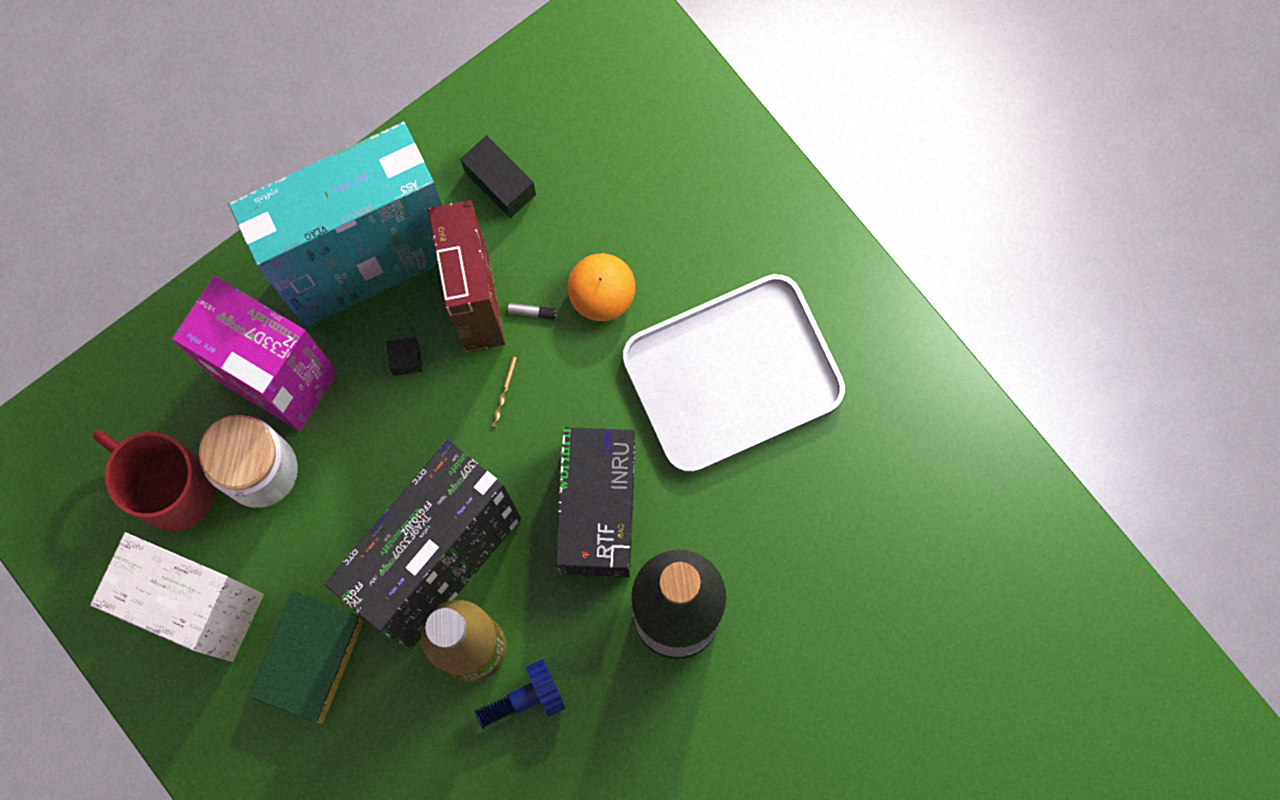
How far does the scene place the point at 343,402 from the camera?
1.781 metres

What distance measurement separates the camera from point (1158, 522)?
2.630m

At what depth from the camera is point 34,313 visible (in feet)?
8.869

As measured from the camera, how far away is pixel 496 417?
177.2cm

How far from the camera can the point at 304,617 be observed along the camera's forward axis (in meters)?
1.709

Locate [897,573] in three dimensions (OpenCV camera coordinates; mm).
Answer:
(231, 155, 1745)

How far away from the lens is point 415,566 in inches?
60.89

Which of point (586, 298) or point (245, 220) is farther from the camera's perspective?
point (586, 298)

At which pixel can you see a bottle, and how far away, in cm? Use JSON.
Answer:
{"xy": [463, 641], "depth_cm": 153.5}

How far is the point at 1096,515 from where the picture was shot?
1753 millimetres

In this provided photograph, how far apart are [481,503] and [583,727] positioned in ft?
0.904

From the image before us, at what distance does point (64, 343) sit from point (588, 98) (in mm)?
1158

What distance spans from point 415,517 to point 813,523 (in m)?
0.391

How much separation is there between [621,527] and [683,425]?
0.137 m

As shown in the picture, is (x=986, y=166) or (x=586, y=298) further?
(x=986, y=166)

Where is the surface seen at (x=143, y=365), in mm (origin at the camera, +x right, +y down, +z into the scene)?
(-456, -32, 1789)

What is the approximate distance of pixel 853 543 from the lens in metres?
1.750

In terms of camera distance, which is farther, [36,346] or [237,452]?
[36,346]
